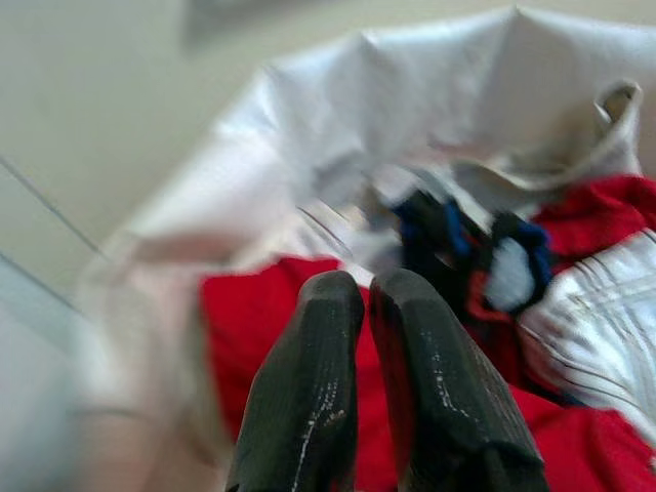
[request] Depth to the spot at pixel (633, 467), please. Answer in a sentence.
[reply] That's 0.144 metres.
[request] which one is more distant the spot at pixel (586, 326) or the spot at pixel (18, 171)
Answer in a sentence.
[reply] I think the spot at pixel (18, 171).
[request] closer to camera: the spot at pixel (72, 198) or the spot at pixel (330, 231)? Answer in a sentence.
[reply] The spot at pixel (330, 231) sits closer.
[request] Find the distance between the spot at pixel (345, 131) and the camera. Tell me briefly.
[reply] Around 0.275 metres.
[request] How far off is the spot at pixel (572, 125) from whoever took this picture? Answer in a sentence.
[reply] I'd estimate 0.262 metres.
